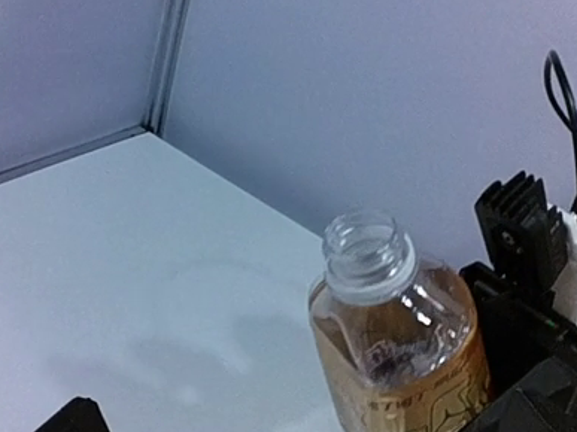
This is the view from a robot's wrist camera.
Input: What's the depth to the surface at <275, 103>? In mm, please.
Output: I'd say 792mm.
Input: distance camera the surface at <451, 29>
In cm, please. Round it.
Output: Close to 61cm.
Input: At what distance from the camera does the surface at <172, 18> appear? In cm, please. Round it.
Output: It's 81cm away.
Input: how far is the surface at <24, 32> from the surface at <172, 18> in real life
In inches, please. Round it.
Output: 11in
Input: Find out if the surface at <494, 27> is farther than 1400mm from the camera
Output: no
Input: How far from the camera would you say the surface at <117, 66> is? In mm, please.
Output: Somewhere near 776mm.
